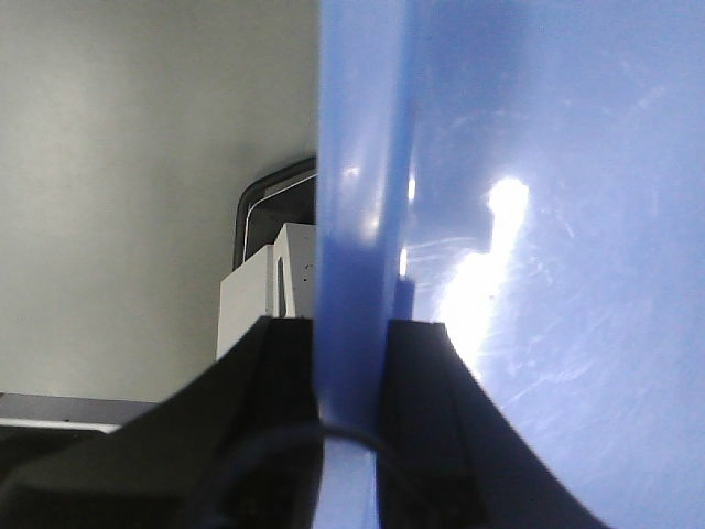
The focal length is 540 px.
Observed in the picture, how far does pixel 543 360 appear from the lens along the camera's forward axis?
168 mm

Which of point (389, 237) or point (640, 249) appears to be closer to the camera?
point (389, 237)

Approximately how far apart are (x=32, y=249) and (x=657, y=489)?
42.65 inches

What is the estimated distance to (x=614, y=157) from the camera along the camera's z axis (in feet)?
0.499

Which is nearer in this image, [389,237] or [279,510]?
[279,510]

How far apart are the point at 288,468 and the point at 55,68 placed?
1.012 metres

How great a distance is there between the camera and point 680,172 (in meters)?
0.161

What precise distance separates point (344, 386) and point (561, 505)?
0.043m

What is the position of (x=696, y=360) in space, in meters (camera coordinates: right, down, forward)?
(0.120, 0.041, 0.182)

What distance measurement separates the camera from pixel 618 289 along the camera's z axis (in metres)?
0.165

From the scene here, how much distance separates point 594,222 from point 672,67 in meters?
0.048

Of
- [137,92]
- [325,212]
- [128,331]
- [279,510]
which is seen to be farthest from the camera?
[128,331]

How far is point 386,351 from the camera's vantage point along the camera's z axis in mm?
100

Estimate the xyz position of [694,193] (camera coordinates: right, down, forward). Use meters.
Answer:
(0.107, -0.014, 0.165)

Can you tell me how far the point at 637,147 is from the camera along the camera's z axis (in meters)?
0.154

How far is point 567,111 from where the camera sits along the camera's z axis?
146 mm

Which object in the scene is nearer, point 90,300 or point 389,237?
point 389,237

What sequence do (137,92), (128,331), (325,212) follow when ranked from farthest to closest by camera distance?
(128,331)
(137,92)
(325,212)

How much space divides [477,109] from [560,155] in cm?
2.7

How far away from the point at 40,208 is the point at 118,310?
0.243 metres

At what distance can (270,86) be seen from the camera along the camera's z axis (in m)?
0.980

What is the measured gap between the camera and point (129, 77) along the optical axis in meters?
0.935

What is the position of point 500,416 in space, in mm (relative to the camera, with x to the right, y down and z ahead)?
(25, 27, 83)
